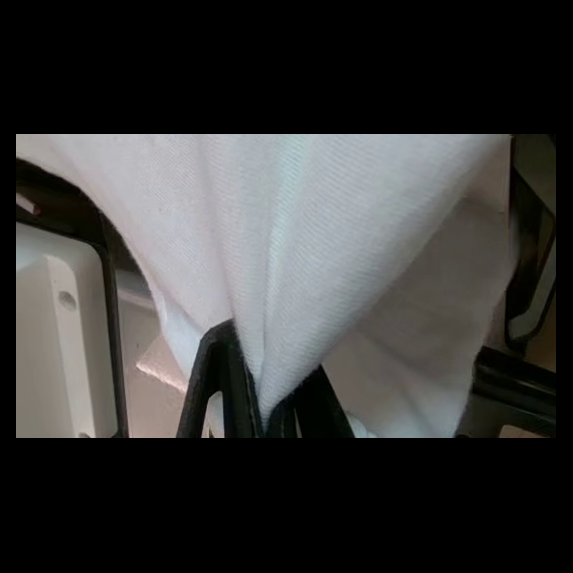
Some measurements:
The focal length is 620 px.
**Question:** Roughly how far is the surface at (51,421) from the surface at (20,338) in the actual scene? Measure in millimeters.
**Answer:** 61

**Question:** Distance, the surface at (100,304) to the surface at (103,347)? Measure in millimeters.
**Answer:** 25

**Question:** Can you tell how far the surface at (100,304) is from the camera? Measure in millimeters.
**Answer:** 311

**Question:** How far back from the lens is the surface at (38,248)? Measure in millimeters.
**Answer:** 302

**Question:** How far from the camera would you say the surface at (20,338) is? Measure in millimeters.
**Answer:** 293

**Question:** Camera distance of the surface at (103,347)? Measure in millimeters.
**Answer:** 320

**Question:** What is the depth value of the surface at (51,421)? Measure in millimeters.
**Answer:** 329

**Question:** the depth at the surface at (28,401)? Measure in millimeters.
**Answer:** 309

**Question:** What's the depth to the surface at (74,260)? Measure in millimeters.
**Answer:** 298

